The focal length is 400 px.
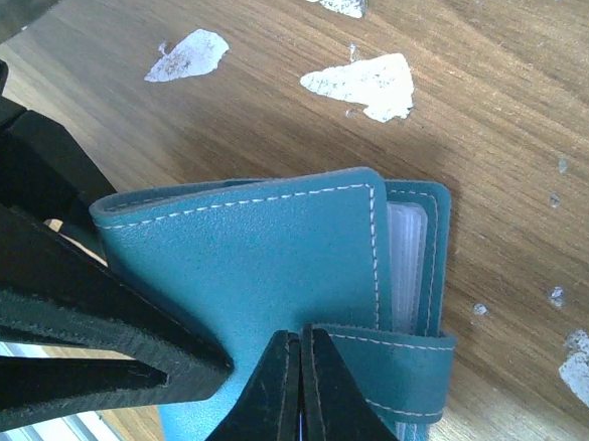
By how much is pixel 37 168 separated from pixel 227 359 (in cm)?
6.6

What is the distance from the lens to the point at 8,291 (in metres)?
0.069

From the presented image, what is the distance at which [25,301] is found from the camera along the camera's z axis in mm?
72

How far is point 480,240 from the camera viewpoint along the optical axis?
0.101 meters

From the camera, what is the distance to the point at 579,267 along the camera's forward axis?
9.2cm

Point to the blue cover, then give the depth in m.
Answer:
(247, 256), 0.092 m

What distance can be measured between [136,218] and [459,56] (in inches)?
3.48

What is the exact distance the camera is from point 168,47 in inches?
5.55

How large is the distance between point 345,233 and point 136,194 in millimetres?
50

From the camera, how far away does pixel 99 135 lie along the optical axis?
160 mm

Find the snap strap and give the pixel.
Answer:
(398, 360)

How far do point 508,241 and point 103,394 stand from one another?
11.0 cm

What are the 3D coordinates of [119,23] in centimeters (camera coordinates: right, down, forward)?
(-6.8, -7.6, 15.1)

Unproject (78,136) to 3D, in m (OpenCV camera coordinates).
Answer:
(-0.091, -0.035, 0.166)

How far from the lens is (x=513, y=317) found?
0.325 ft

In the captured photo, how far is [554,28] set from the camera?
9.0 centimetres
